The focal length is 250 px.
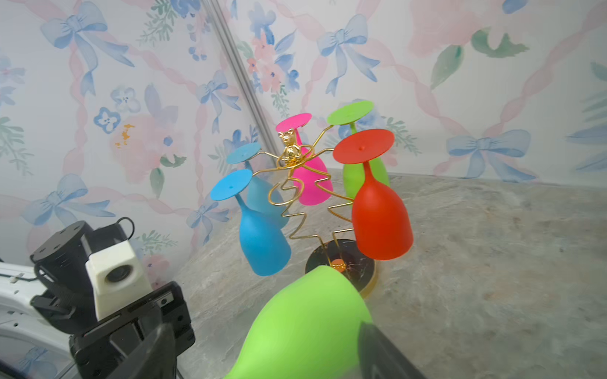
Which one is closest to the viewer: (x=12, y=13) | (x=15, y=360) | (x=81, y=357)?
(x=81, y=357)

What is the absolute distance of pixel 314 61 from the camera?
2.439 ft

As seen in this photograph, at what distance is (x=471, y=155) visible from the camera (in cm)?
66.8

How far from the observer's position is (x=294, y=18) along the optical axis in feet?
2.300

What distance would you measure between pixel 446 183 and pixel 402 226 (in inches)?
14.91

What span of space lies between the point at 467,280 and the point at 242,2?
2.890 ft

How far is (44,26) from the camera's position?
47.5 centimetres

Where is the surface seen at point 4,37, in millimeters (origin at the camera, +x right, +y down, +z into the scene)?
(-620, -300, 428)

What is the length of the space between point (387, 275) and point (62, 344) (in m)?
0.606

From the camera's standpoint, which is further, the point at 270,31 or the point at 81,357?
the point at 270,31

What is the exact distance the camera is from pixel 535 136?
22.96 inches

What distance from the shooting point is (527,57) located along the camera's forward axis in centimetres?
52.1

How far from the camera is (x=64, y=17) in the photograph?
1.646ft

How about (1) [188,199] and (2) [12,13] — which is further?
(1) [188,199]

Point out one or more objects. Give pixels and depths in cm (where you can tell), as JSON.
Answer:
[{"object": "bowl", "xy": [305, 328], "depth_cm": 19.1}, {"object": "gold wine glass rack", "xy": [290, 156]}]

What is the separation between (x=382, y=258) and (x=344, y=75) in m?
0.513

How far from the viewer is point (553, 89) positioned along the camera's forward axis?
530 mm

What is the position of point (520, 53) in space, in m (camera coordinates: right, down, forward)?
(0.383, -0.228, 0.523)
